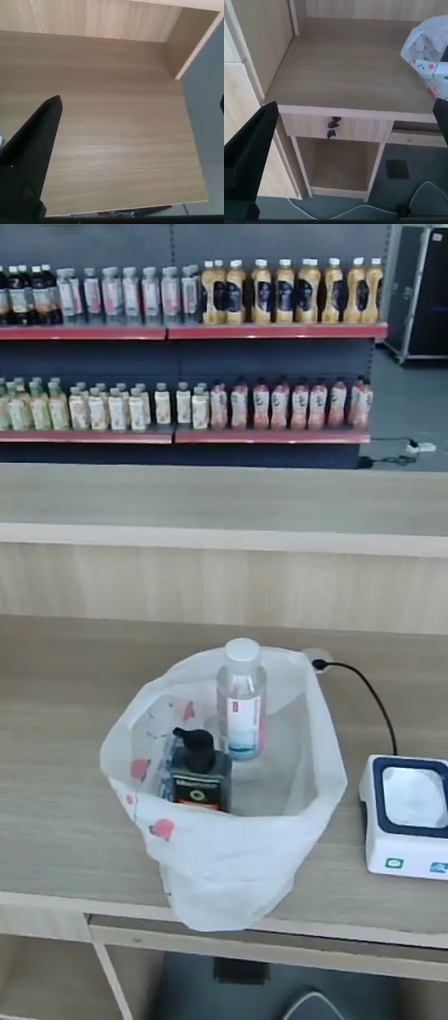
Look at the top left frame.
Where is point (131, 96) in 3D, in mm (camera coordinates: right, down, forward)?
(53, -42, 538)

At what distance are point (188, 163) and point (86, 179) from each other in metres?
0.255

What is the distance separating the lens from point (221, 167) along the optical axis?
131.0cm

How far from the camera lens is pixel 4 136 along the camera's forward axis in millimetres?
445

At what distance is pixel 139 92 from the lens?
0.551 meters

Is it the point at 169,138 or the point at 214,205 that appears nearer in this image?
the point at 169,138

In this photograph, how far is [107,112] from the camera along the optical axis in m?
0.502

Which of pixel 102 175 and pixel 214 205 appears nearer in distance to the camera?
pixel 102 175

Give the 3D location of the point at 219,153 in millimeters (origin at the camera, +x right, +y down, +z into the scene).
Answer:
(743, 285, 1351)

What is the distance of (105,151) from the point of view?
1.544 feet

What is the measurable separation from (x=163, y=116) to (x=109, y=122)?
0.154 meters

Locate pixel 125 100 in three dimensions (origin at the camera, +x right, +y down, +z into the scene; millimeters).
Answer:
(36, -30, 527)

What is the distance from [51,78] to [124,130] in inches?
8.66

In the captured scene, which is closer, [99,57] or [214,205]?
[99,57]

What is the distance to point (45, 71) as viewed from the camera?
511mm

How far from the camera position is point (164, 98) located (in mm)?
571

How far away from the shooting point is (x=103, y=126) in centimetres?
48.8

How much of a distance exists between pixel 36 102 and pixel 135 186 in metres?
0.295

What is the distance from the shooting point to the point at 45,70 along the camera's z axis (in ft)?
1.682

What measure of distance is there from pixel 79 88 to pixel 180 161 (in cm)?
31.3

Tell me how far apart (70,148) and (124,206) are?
0.564 feet
